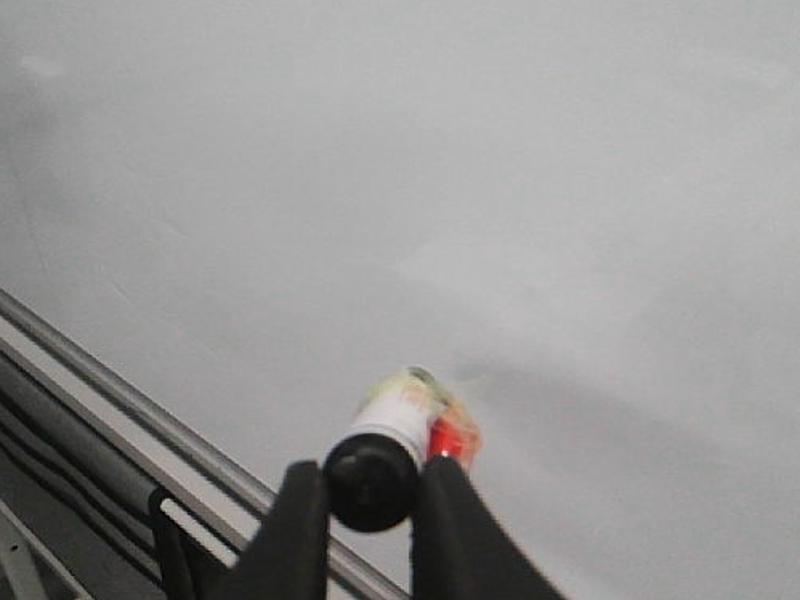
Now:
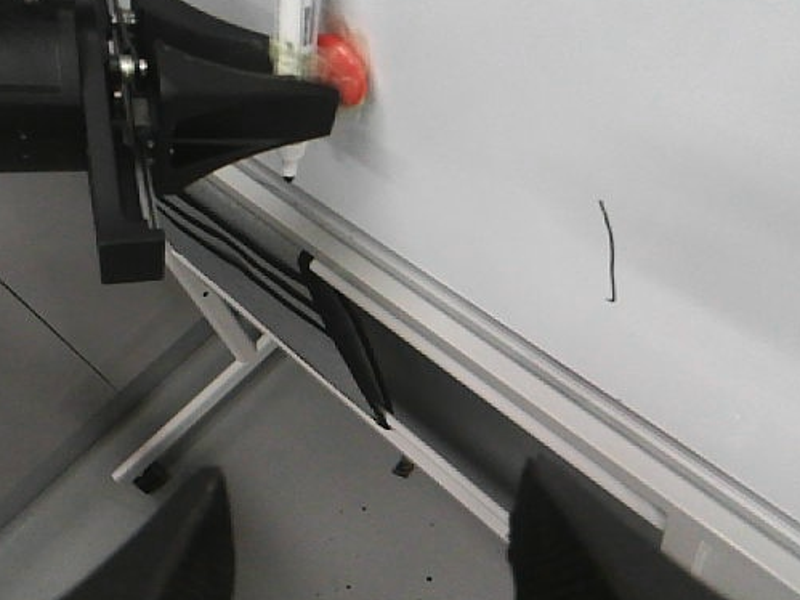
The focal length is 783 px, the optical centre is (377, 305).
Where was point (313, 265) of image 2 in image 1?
[165, 504]
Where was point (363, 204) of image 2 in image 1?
[240, 433]
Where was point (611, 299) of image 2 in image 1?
hidden
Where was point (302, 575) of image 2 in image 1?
out of view
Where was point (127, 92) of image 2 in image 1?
moved
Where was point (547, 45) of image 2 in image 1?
[441, 290]
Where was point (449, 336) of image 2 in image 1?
hidden
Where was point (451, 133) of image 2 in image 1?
[345, 363]
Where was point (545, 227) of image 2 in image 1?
hidden
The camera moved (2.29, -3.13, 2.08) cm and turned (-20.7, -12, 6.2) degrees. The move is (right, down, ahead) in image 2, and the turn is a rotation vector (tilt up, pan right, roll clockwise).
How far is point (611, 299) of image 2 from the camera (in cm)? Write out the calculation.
Match in image 1: hidden, so can't triangulate
Depth: about 28.2 cm
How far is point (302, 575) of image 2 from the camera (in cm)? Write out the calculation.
Match in image 1: out of view, so can't triangulate
Depth: about 121.5 cm
